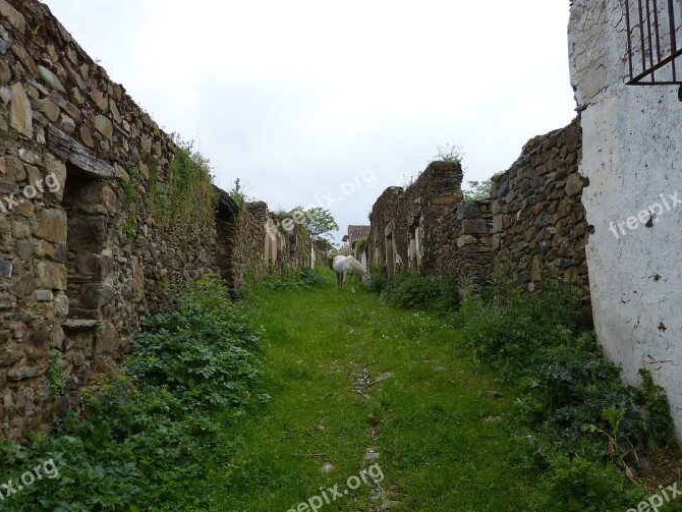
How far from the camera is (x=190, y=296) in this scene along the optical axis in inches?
254

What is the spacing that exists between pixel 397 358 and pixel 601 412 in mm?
2840

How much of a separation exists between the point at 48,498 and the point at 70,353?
1303 mm

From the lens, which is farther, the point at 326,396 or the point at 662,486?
the point at 326,396

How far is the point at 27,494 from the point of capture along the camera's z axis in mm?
2742

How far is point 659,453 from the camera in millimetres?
3230

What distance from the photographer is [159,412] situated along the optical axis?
3998 millimetres

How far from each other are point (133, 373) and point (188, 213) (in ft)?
10.3

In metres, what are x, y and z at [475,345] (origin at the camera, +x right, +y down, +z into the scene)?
(1.49, 0.99, 5.52)

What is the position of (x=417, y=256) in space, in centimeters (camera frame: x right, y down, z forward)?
(179, 0, 1152)

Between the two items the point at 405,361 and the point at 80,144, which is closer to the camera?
the point at 80,144

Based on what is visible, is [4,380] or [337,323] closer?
[4,380]

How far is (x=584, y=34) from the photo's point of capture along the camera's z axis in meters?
4.26

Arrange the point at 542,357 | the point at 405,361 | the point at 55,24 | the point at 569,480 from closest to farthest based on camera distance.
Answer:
the point at 569,480 → the point at 55,24 → the point at 542,357 → the point at 405,361

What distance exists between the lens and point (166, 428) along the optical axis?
3.75 meters

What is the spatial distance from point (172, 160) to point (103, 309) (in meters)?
2.77

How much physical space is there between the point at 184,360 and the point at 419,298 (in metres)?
5.57

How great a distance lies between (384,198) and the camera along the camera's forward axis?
15.9m

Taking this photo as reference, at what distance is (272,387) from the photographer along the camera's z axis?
16.7 ft

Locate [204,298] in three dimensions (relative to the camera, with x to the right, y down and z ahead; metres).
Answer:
(-1.81, 0.56, 6.62)

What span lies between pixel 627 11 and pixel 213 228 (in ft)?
22.7

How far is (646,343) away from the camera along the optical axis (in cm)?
356

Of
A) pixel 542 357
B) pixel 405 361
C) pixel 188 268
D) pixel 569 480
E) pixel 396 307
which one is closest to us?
pixel 569 480
